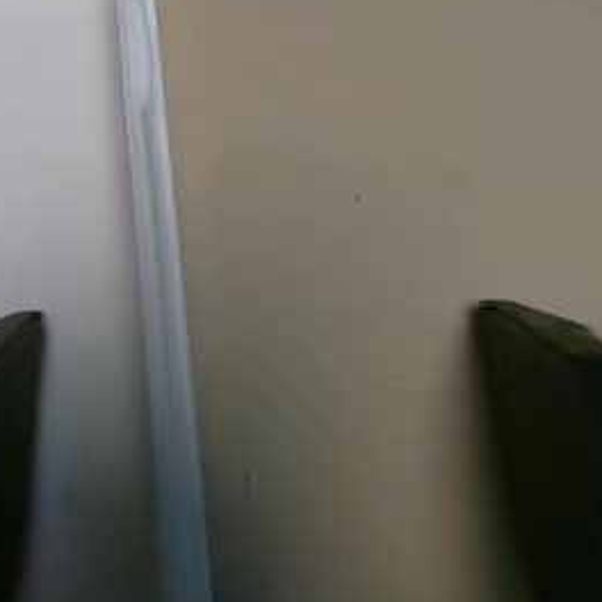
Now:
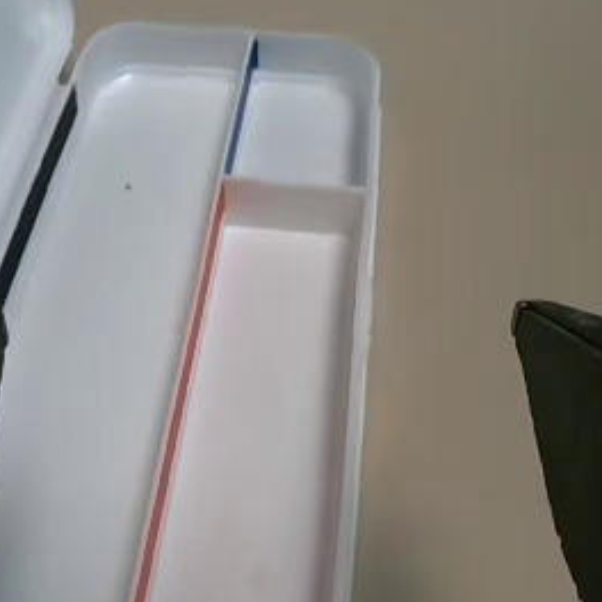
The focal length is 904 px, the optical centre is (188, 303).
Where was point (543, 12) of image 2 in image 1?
out of view
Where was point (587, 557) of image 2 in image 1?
on the gripper
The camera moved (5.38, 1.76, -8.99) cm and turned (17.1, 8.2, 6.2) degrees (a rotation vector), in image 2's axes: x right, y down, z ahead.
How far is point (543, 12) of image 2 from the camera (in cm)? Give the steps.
Match in image 1: out of view, so can't triangulate
Depth by eye ≈ 29.3 cm
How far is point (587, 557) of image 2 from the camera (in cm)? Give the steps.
Match in image 1: it moves with the camera, so can't triangulate
Depth by eye ≈ 9.9 cm
